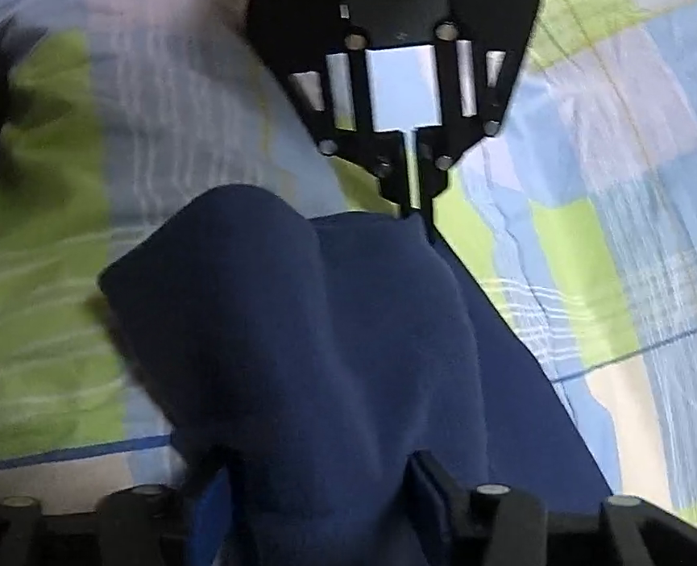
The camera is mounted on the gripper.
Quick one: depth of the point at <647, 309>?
roughly 0.505 metres
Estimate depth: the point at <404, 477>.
roughly 0.131 metres
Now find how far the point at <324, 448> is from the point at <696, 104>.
roughly 0.562 metres
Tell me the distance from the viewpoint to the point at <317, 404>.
roughly 0.120 metres
